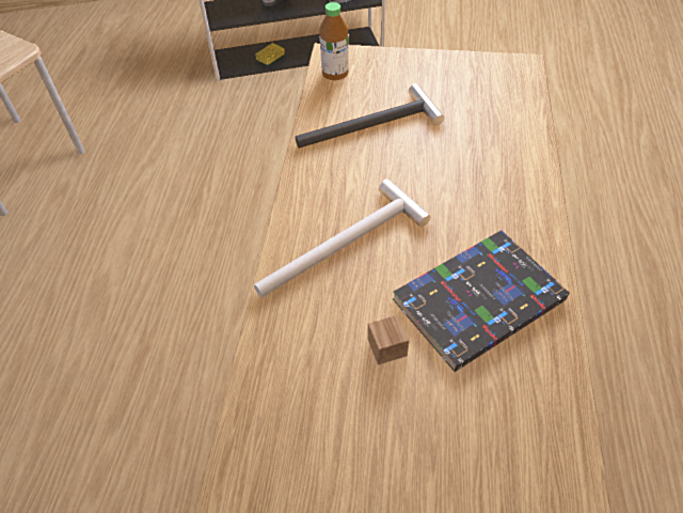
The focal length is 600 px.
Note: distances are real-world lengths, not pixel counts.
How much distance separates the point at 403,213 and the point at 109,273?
1309 millimetres

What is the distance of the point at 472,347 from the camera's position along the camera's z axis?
88.4 centimetres

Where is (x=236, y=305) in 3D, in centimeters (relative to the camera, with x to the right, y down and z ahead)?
(-33.7, 15.6, 193.8)

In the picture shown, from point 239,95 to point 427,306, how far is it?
1.931m

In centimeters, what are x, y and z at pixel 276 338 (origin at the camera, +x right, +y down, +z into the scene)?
(-9.9, 12.5, 92.6)

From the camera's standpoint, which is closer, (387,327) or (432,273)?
(387,327)

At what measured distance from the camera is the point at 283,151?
2382mm

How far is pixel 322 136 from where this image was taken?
1.182 meters

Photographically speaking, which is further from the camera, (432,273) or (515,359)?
(432,273)

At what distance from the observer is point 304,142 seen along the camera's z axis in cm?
117.5

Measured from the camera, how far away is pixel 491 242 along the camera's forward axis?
1.006 meters

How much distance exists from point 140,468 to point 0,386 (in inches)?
20.68

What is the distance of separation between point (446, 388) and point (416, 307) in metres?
0.132

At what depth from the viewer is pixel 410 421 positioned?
33.02 inches

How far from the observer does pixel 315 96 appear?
1290 mm

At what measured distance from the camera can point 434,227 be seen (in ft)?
3.467

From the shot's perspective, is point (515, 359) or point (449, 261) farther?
point (449, 261)

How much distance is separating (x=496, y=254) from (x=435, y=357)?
0.690ft

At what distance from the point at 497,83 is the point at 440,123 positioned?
0.191 m

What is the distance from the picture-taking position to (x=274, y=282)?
3.160 feet

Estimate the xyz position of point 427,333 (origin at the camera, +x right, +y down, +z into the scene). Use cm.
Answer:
(13.0, 11.7, 91.1)
